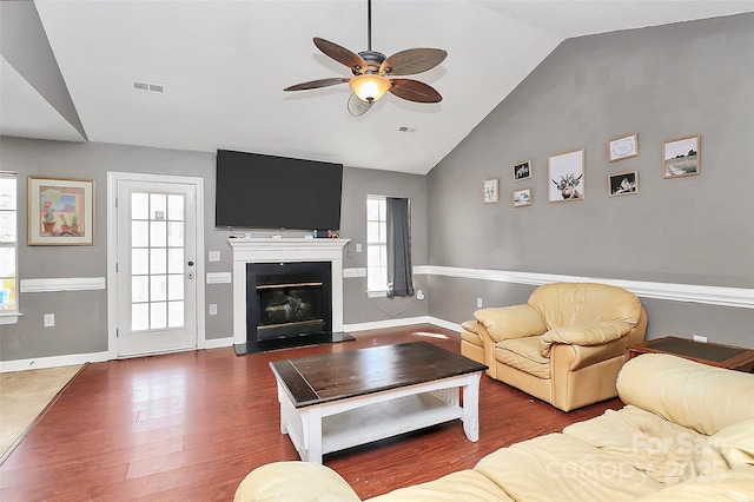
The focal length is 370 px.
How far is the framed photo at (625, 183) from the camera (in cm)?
331.8
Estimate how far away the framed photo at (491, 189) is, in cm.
475.0
